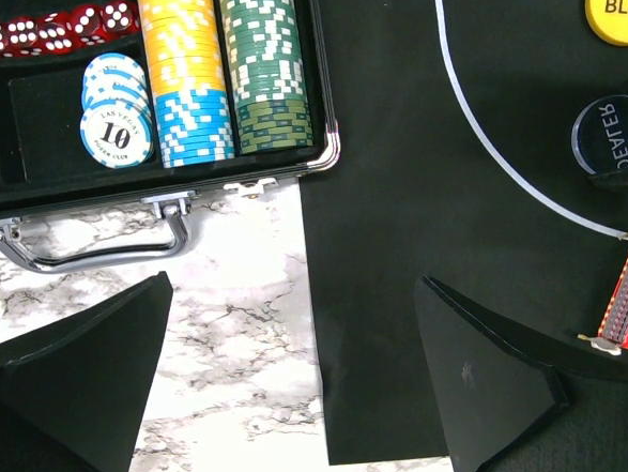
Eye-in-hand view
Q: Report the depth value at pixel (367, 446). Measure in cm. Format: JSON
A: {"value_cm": 27.0}
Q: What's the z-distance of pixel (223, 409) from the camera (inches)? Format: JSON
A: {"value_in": 10.6}
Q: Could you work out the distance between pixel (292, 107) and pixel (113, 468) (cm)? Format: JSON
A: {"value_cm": 16.9}
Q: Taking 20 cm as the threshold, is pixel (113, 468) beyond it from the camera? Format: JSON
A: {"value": false}
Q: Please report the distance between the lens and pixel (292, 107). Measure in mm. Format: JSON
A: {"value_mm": 213}
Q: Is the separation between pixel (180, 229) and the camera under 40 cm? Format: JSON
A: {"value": true}
